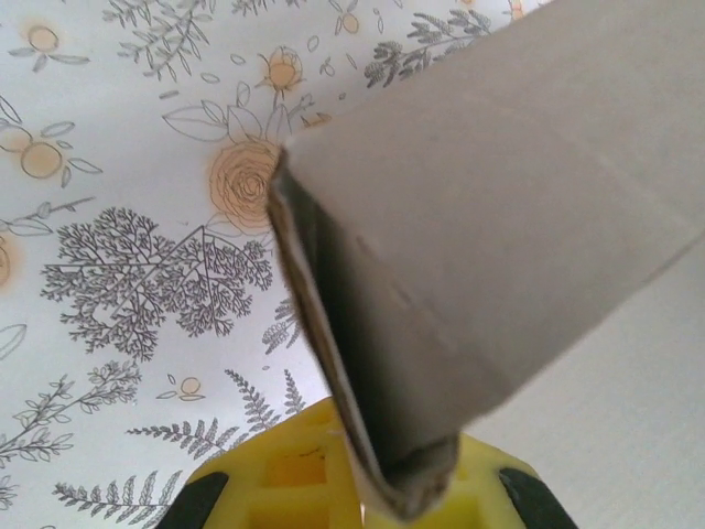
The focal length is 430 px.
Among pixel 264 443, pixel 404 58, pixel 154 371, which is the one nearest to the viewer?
pixel 264 443

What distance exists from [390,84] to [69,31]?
0.473ft

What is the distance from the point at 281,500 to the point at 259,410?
147mm

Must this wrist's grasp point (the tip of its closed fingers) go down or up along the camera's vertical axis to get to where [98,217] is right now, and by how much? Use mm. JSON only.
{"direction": "up", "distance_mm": 52}

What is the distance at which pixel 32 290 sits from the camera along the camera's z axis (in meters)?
0.151

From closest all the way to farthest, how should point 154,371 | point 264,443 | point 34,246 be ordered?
point 264,443 < point 34,246 < point 154,371

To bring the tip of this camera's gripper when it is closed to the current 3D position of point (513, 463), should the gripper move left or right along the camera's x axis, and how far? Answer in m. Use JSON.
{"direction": "right", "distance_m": 0.022}

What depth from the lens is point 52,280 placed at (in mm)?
154

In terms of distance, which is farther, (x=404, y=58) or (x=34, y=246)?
(x=404, y=58)

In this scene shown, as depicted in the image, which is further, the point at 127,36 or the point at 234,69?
the point at 234,69

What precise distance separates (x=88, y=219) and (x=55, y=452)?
8.7 cm

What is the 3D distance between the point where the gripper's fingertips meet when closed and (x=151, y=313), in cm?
11.6

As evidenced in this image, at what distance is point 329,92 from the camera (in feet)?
0.691

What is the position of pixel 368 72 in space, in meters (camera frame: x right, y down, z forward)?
(0.006, -0.100, 0.222)

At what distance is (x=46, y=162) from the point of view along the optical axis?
152 mm

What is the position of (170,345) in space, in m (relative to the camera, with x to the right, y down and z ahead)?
(-0.077, 0.033, 0.177)

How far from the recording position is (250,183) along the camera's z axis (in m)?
0.192

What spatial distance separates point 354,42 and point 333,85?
0.027 m

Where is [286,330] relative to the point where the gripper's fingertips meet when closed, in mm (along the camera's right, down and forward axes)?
(-35, -4, 110)

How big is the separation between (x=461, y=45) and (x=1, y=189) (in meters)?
0.239

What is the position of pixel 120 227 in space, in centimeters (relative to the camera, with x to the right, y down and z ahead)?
(-9.1, -1.5, 16.5)

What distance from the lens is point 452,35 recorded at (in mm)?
251

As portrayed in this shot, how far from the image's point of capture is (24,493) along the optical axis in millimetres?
153

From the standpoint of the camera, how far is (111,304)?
0.541 feet

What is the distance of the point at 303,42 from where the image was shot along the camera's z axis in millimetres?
202

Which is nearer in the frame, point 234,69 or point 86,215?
point 86,215

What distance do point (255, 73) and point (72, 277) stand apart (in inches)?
4.45
